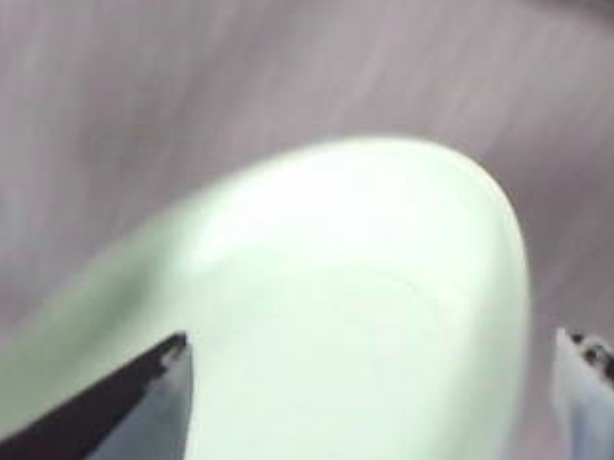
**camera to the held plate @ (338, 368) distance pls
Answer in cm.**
That's 28.1 centimeters.

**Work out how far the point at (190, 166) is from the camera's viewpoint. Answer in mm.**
454 millimeters, roughly.

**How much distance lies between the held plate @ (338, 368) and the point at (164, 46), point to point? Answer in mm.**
~249 millimeters

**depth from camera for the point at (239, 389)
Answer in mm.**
Looks like 290 millimeters.

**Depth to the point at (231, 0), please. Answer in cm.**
It's roughly 46.5 centimeters from the lens.

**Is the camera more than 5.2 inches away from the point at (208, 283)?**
yes

